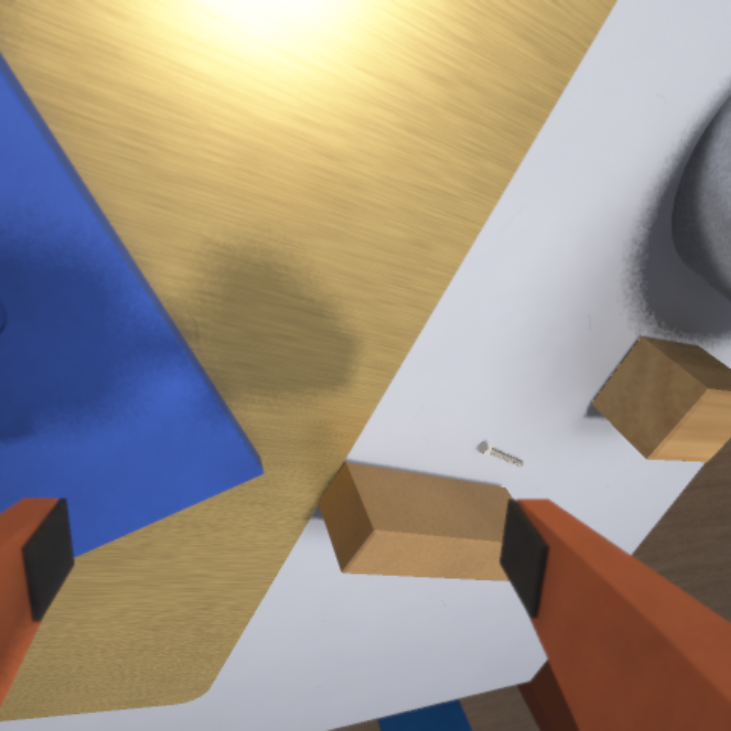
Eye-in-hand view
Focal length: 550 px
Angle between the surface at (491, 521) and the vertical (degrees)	0
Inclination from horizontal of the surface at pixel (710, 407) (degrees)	1
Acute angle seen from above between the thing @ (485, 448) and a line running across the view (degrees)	40
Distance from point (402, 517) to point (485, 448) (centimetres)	4.9
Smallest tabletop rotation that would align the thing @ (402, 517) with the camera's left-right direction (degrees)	31
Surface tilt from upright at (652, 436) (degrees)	0
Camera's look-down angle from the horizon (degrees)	47
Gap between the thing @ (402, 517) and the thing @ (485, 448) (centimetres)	1.3
